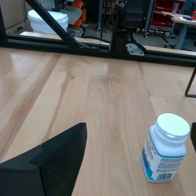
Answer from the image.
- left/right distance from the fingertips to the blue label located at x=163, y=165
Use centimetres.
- 4 centimeters to the right
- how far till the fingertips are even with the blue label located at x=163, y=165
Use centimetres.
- roughly 7 centimeters
